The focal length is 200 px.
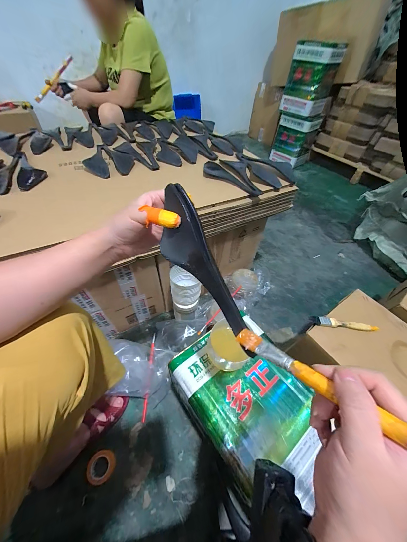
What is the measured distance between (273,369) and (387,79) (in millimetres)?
2193

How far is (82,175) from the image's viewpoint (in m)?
0.602

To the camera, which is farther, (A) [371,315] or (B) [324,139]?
(B) [324,139]

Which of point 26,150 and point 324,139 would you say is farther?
point 324,139

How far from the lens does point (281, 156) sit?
1.634 metres

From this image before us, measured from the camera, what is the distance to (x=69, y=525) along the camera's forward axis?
441 mm

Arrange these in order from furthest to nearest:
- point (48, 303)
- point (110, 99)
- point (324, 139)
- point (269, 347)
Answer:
point (324, 139) > point (110, 99) > point (48, 303) > point (269, 347)

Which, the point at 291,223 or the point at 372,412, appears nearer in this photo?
the point at 372,412

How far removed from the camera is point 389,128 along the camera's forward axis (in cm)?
130.7

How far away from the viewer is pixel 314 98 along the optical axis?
1.331 m

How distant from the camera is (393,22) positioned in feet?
4.468

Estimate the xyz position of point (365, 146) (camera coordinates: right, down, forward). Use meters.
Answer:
(1.128, -0.868, 1.419)

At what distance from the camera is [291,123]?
1.472m

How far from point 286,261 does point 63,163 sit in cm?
97.1

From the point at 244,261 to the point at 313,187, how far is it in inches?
44.76

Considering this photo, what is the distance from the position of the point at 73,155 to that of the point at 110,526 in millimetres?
978

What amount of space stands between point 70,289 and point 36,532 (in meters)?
0.569

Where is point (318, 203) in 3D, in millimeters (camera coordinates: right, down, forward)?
(776, -455, 1374)

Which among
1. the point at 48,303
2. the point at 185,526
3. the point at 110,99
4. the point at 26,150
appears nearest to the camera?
the point at 48,303

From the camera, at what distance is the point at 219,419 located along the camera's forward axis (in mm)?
383

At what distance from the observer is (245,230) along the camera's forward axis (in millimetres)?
680

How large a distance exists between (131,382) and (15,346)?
1.211 ft

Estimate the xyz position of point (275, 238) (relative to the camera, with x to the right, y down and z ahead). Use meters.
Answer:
(0.401, -0.179, 1.132)
